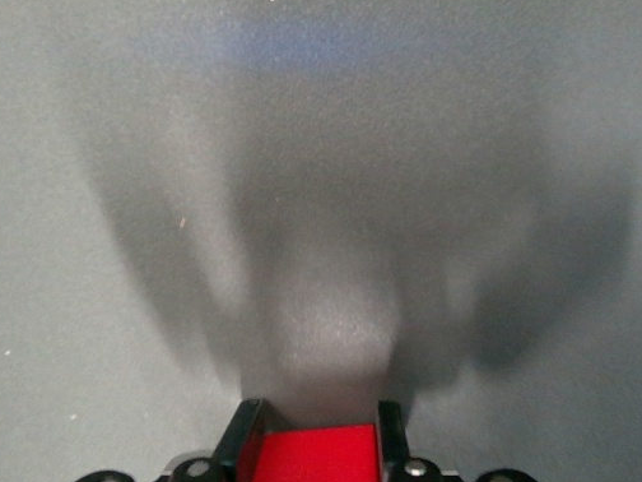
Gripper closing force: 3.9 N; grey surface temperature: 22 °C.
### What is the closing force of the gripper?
3.9 N

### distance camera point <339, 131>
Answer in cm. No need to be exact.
12 centimetres.

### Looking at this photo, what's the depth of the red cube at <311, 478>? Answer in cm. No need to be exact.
13 centimetres.

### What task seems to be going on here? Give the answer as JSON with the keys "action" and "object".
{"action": "gripping", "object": "red block"}

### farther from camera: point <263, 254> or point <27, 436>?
Point <27, 436>.

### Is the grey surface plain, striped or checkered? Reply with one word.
Plain

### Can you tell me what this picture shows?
A black gripper at the bottom edge has a bright red block between its fingers, above a plain grey surface with soft shadows on it.

